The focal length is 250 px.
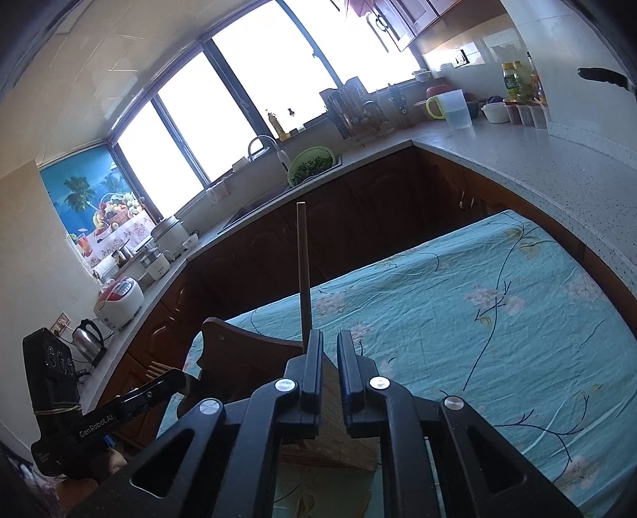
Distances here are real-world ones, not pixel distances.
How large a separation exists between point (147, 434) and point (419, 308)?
4.215 ft

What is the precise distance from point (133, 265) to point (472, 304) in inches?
73.05

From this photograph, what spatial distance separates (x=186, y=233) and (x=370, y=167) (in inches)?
52.66

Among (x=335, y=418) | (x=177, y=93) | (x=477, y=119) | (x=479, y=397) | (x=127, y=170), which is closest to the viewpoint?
(x=335, y=418)

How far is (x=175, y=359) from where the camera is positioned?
100.1 centimetres

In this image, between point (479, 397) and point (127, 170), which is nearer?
point (479, 397)

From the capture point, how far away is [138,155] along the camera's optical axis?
4.953ft

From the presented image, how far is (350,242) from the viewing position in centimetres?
117.2

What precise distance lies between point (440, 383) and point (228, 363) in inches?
7.88

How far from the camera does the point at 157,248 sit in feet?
4.306

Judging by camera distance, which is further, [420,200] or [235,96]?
[235,96]

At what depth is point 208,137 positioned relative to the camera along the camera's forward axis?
1492 millimetres

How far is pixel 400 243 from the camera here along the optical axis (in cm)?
115.7

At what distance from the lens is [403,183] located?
0.997 m

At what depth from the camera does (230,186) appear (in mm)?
1539

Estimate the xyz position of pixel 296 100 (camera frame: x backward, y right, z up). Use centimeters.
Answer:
(-133.6, -17.7, 114.9)

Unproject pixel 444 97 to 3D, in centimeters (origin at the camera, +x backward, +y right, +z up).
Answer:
(-64.9, 44.9, 64.6)

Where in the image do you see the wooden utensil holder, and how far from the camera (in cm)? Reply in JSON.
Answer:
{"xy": [254, 358], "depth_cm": 16.6}
